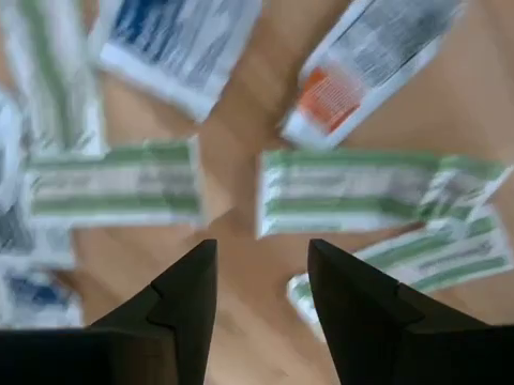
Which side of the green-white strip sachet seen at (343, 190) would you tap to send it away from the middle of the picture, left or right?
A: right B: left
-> B: left
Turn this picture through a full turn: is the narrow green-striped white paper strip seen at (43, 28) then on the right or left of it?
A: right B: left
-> B: left
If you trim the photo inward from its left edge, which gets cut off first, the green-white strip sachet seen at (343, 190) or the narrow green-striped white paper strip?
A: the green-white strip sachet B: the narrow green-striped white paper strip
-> B: the narrow green-striped white paper strip
